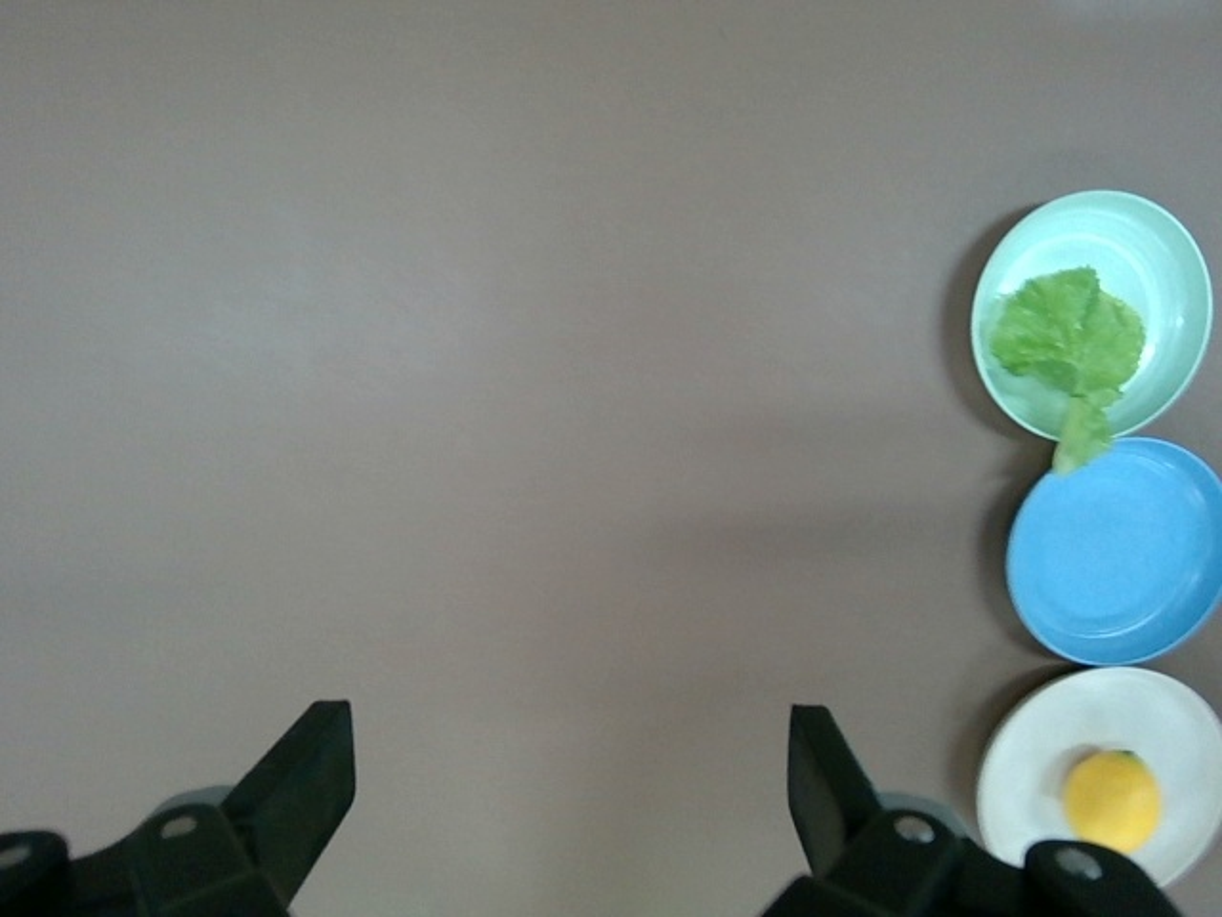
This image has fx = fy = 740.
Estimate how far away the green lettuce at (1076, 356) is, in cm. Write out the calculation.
Actual size ≈ 12.2 cm
Edges: (1034, 277), (1105, 408)
Apparent size = √((1105 − 1034)² + (408 − 277)²) = 149 px
Distance from the camera = focal length × actual size ÷ apparent size = 740 × 12.2 ÷ 149 = 60.6 cm
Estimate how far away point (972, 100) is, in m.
0.58
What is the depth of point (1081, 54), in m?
0.58
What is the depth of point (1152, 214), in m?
0.58
